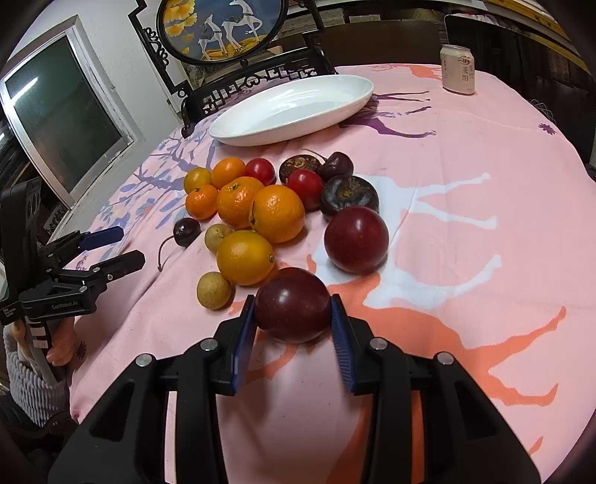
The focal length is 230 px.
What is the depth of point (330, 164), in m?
0.17
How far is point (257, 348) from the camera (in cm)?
12.3
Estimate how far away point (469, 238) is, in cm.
12.0
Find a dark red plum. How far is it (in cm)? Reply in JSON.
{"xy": [292, 303], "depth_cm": 10.0}
